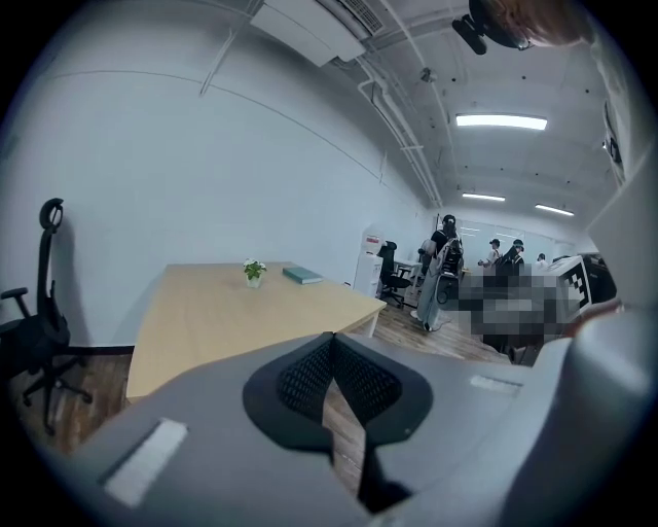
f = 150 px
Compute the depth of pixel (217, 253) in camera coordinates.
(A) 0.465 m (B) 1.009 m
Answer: B
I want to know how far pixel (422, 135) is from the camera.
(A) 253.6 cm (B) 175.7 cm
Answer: A
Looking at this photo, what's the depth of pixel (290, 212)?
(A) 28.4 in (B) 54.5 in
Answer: B
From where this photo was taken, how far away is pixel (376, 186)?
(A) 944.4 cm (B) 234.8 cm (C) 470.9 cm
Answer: B
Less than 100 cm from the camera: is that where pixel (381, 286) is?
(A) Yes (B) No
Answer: B
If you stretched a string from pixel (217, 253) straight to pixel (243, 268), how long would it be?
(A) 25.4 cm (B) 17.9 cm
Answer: A
